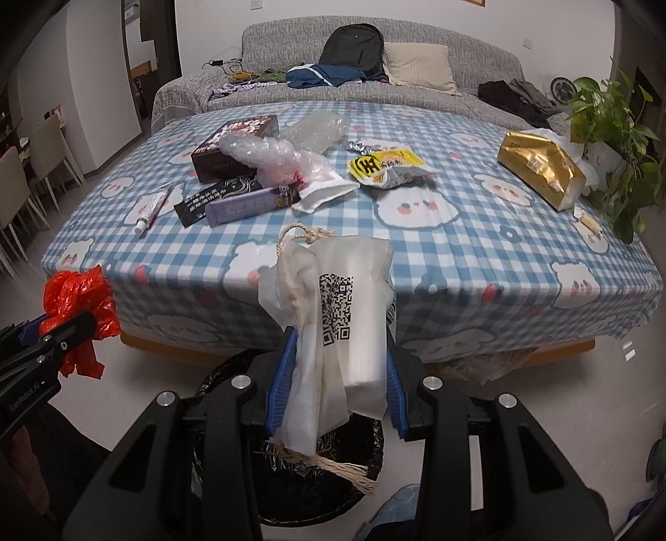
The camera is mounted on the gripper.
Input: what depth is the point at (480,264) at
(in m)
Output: That's 0.22 meters.
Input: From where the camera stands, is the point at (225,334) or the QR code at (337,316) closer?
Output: It looks like the QR code at (337,316) is nearer.
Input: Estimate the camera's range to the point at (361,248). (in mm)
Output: I'd say 119 millimeters.
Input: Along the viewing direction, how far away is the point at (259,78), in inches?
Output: It's roughly 43 inches from the lens.
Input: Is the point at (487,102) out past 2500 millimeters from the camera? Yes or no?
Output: no
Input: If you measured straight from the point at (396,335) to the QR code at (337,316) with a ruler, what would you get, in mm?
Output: Roughly 180 millimeters in a straight line.
